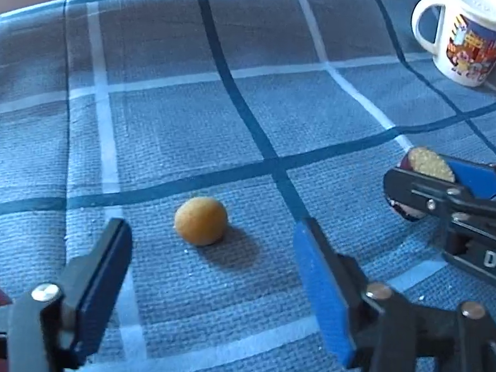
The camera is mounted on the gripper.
Input: How much jaw opening does the small round yellow fruit at <201, 221> require?
(1) 13 mm
(2) 28 mm
Output: (2)
Input: Looking at this photo, what's the depth of the small round yellow fruit at <201, 221>?
(1) 42 mm
(2) 168 mm
(3) 337 mm
(4) 84 mm
Output: (2)
